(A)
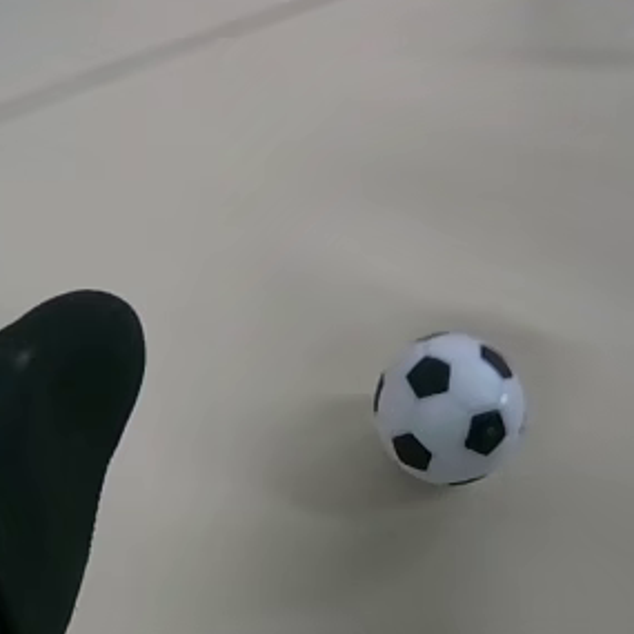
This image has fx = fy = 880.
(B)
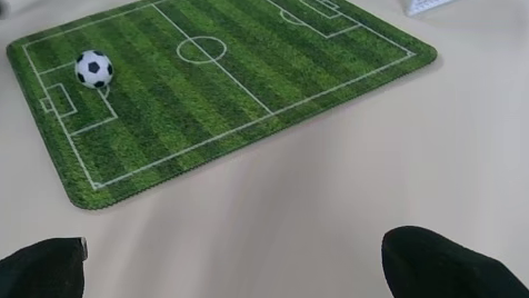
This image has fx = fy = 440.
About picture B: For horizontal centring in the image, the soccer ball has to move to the right.
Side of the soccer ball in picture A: right.
